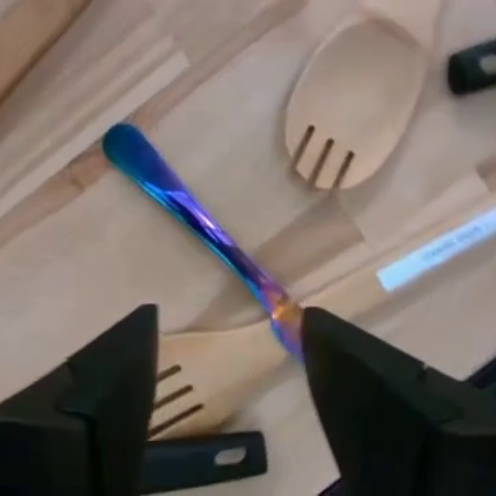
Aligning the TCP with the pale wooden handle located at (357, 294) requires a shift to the right.
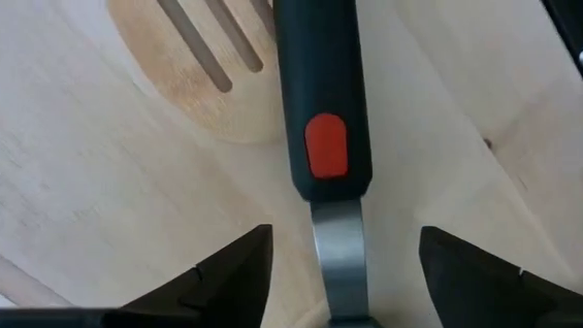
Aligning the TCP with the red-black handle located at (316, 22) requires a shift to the left.
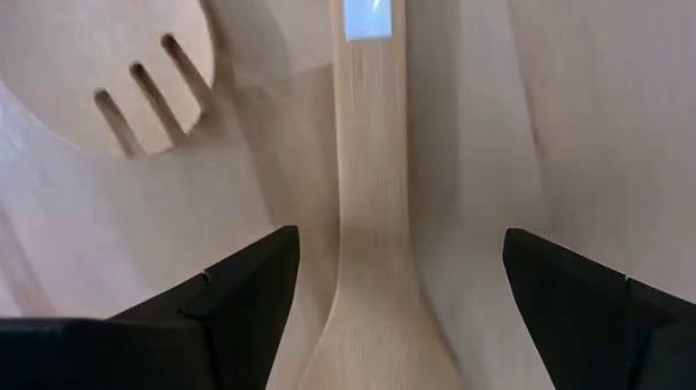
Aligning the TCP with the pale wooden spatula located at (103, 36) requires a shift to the left.
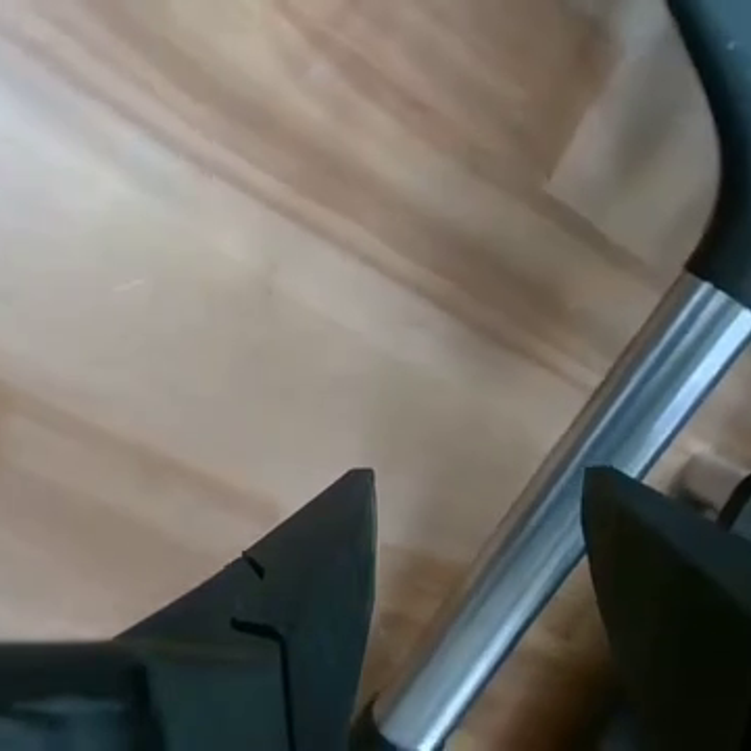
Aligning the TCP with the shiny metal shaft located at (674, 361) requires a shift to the right.
